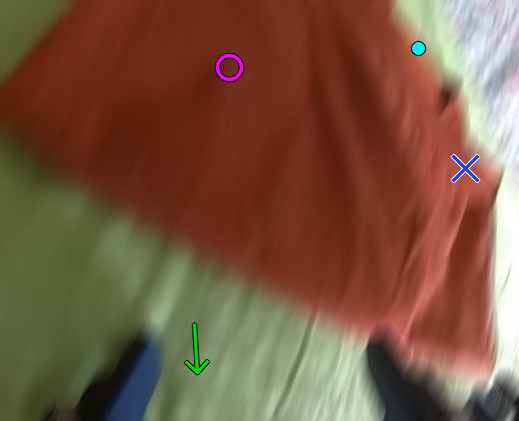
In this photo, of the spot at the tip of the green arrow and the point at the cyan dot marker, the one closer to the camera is the spot at the tip of the green arrow.
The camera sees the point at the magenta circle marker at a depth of 6 inches.
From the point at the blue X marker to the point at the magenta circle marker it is 14 inches.
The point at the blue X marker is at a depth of 15 inches.
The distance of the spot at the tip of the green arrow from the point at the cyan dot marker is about 14 inches.
